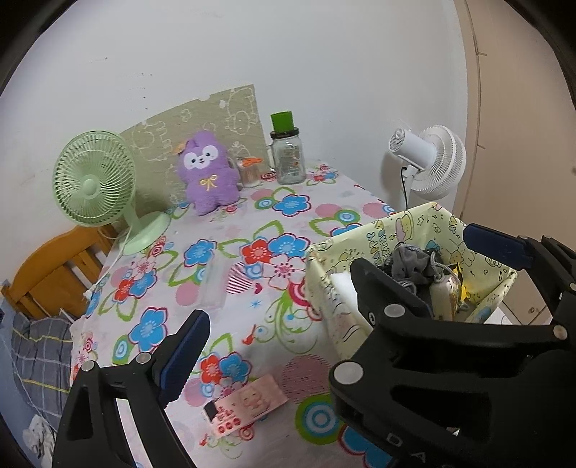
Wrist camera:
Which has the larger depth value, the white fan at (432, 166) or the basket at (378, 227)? white fan
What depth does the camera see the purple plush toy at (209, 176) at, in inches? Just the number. 19.2
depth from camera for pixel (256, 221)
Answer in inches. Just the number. 17.9
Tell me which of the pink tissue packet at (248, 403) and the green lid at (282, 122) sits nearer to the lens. pink tissue packet
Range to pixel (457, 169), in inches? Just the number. 20.2
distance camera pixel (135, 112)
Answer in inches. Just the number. 15.8
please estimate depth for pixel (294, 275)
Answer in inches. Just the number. 12.9
